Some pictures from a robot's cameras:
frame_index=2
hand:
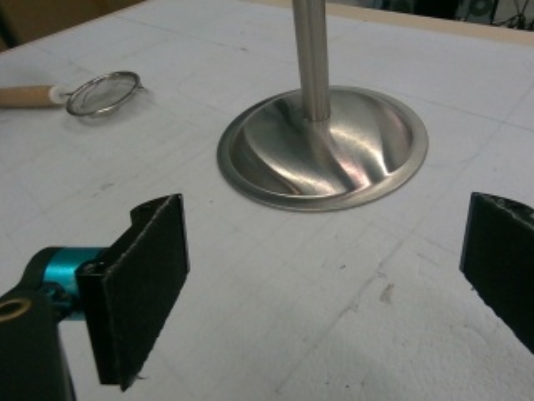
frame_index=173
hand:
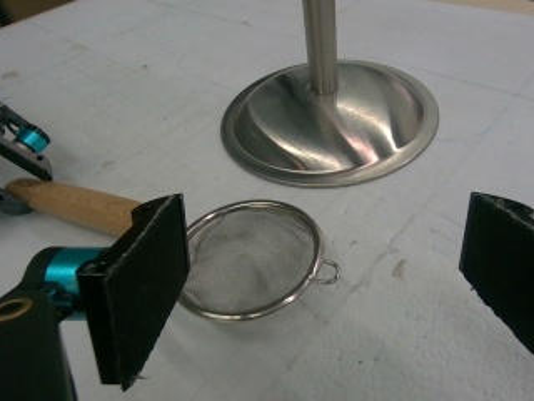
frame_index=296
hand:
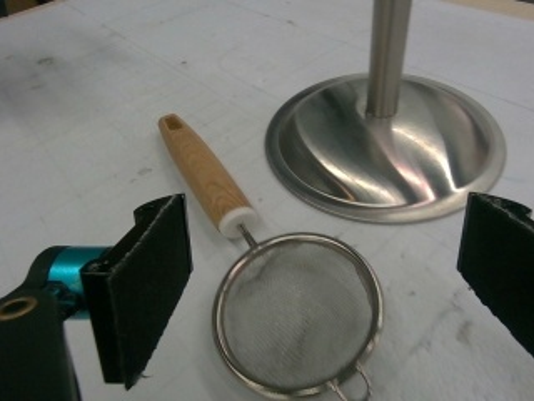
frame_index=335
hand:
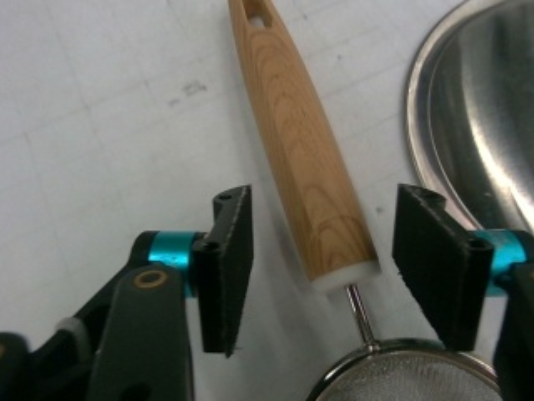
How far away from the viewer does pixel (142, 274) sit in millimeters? Along the camera's viewing axis, pixel (142, 274) is 66 millimeters out.
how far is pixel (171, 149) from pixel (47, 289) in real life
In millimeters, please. The direct distance between pixel (47, 289) and pixel (171, 149) works out to 60 millimeters.
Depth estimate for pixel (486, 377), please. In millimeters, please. In camera coordinates, pixel (486, 377) has a depth of 82 millimeters.
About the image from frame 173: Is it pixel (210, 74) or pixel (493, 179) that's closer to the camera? Checking pixel (210, 74) against pixel (493, 179), the one with less depth is pixel (493, 179).
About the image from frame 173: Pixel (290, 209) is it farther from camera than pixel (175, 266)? Yep
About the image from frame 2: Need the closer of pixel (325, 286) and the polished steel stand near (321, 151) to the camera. Of pixel (325, 286) and the polished steel stand near (321, 151), nearest the camera position is pixel (325, 286).
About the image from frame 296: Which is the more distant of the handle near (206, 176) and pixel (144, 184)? From the camera's viewpoint, the farther of the handle near (206, 176) and pixel (144, 184) is pixel (144, 184).
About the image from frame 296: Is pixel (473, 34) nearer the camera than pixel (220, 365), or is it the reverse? Comparing pixel (473, 34) and pixel (220, 365), the smaller distance from the camera belongs to pixel (220, 365).
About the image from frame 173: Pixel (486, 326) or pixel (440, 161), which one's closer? Between pixel (440, 161) and pixel (486, 326), the one closer to the camera is pixel (486, 326).
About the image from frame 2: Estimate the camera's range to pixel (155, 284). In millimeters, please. The estimated depth of pixel (155, 284) from the camera is 83 millimeters.
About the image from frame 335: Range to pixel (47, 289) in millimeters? The range from the camera to pixel (47, 289) is 118 millimeters.
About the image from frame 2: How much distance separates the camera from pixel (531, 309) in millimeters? Relative to the camera, pixel (531, 309) sits at a depth of 73 millimeters.
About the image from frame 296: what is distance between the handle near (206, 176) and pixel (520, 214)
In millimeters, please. The distance of the handle near (206, 176) from pixel (520, 214) is about 149 millimeters.
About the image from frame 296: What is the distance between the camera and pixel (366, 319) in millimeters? From the lens, pixel (366, 319) is about 150 millimeters away.
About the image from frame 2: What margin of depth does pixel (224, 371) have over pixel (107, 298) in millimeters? Along the optical axis, pixel (224, 371) is offset behind pixel (107, 298) by 85 millimeters.
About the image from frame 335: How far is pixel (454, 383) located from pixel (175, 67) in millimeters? Pixel (454, 383) and pixel (175, 67) sit about 140 millimeters from each other.
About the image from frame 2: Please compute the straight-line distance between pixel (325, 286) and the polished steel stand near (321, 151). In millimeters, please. From pixel (325, 286) to the polished steel stand near (321, 151) it is 95 millimeters.
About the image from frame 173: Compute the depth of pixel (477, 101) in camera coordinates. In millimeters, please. Pixel (477, 101) lies at roughly 230 millimeters from the camera.
